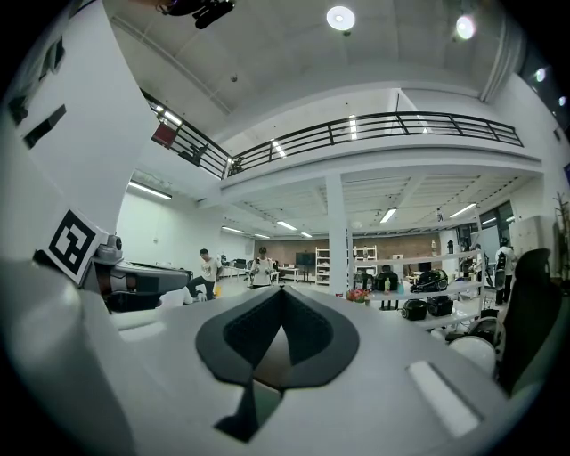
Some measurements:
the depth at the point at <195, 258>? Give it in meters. 3.13 m.
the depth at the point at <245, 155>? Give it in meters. 3.06 m.
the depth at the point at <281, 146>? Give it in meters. 2.50 m.
